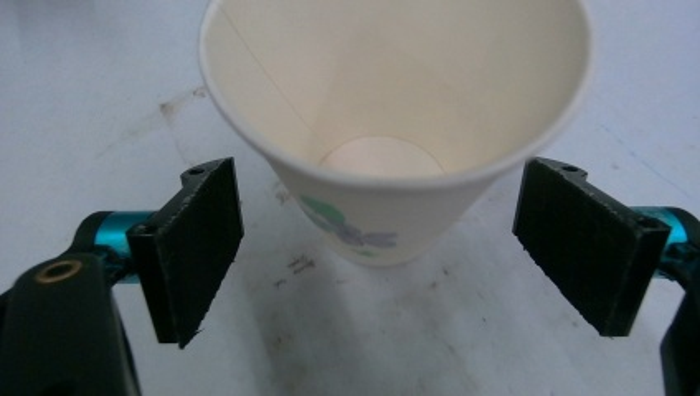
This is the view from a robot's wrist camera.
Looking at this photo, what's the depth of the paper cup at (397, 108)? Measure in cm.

13.2 cm

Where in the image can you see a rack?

not visible

